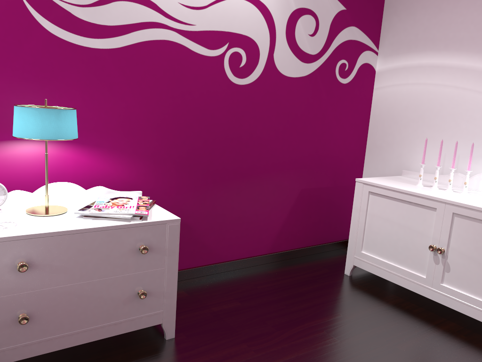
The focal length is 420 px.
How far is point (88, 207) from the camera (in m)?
1.740
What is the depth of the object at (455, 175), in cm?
233.1
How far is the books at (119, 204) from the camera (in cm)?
175.2
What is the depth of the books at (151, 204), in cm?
176.1
